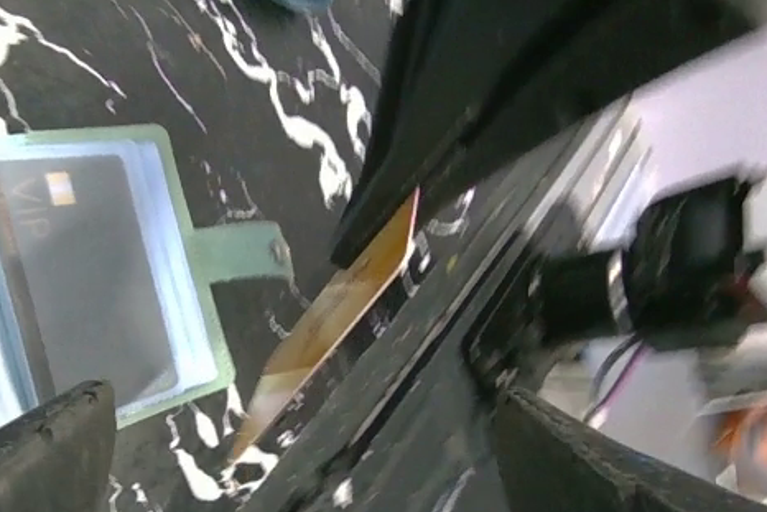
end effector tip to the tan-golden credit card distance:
57 millimeters
